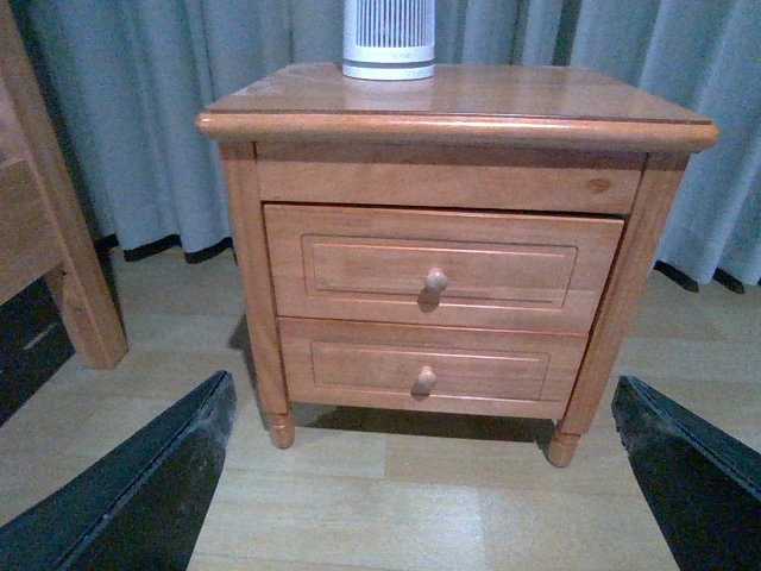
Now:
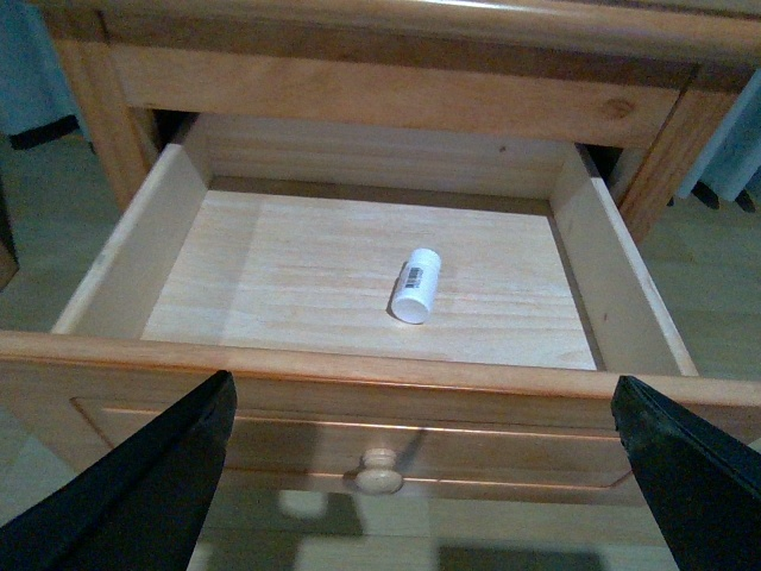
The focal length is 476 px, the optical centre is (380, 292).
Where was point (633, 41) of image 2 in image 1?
[597, 139]
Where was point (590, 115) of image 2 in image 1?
[580, 191]
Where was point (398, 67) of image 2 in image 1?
[442, 165]
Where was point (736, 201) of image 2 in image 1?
[758, 285]
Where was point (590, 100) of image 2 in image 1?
[578, 180]
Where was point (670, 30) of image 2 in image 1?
[621, 132]
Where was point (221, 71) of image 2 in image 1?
[325, 174]
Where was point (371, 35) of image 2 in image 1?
[424, 146]
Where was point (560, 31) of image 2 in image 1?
[548, 136]
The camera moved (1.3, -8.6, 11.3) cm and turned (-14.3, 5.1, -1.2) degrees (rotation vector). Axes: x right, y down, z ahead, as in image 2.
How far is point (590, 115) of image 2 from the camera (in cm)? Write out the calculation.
Match in image 1: (580, 191)
Lens distortion: small
Without the rotation = (580, 191) rotated by (14.3, -5.1, 1.2) degrees = (550, 67)
Parallax in y = 67 − 115 = -48 px
Pixels from centre = 67 − 292 = -225 px
Depth = (focal length × move down − pixels from centre × move ahead) / parallax = (476 × (-8.6) − (-225) × 11.3) / (-48) = (-4093.6 − (-2542.5)) / (-48) = -1551.1 / (-48) = 32.3 cm
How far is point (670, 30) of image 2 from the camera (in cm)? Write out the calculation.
Match in image 1: (621, 132)
Lens distortion: small
Without the rotation = (621, 132) rotated by (14.3, -5.1, 1.2) degrees = (600, 1)
Parallax in x = 600 − 670 = -70 px
Pixels from centre = 600 − 380 = 220 px
Depth = (focal length × move right − pixels from centre × move ahead) / parallax = (476 × 1.3 − 220 × 11.3) / (-70) = (618.8 − 2486) / (-70) = -1867.2 / (-70) = 26.7 cm
